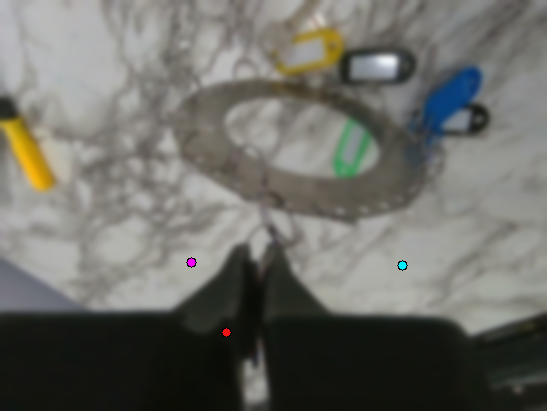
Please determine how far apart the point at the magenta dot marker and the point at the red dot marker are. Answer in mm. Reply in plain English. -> The point at the magenta dot marker and the point at the red dot marker are 350 mm apart.
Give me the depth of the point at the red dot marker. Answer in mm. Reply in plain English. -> The distance from the camera to the point at the red dot marker comes out to 61 mm.
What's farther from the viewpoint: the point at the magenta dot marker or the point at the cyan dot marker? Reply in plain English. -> Looking at the point at the magenta dot marker and the point at the cyan dot marker, the one further back is the point at the magenta dot marker.
